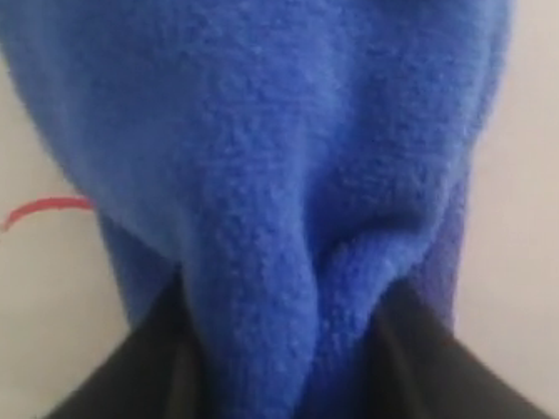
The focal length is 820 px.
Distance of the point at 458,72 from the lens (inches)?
~4.2 inches.
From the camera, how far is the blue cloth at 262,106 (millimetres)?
~99 millimetres.
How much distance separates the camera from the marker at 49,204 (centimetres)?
~14.6 centimetres.
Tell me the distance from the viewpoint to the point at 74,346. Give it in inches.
~5.8 inches.
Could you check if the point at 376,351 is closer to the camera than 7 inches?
Yes.
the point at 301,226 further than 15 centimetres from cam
No.
